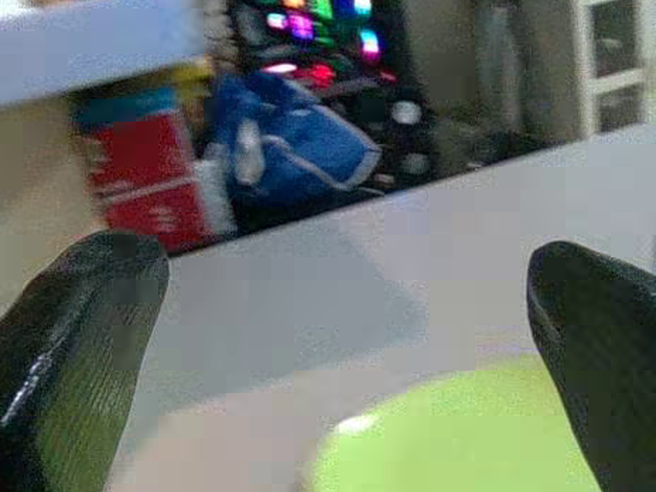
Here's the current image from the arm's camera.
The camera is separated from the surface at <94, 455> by 7.4 cm.
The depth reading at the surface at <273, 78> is 97.5 cm.
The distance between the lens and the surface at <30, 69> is 25.4 cm.
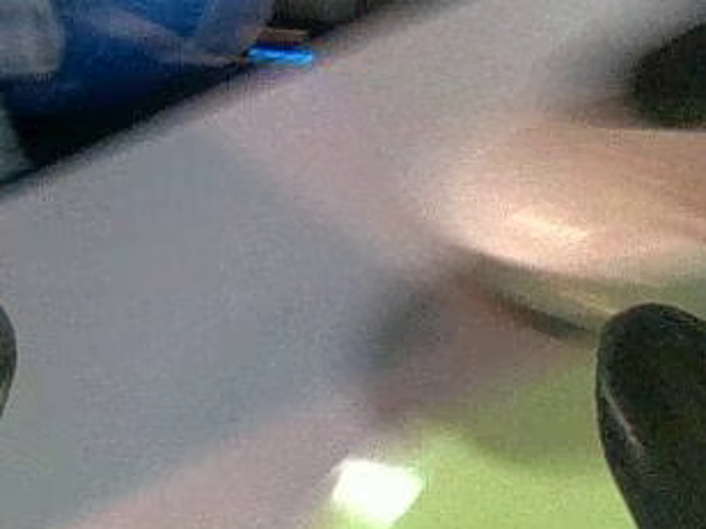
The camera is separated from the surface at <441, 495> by 32.2 cm.
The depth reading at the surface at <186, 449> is 39.1 cm.
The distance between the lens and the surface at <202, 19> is 87.9 cm.
